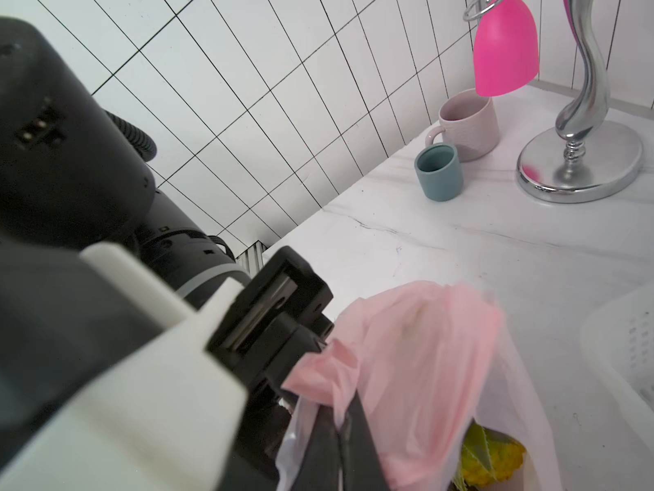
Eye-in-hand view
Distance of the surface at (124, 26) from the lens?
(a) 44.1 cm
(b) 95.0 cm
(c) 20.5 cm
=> a
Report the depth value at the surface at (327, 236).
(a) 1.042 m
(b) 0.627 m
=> b
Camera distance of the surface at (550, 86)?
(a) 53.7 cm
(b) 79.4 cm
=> a
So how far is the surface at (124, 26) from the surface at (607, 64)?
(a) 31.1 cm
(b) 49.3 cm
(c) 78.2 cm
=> c
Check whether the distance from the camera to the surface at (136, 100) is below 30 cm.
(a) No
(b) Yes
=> a
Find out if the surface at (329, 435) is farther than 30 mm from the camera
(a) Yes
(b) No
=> a
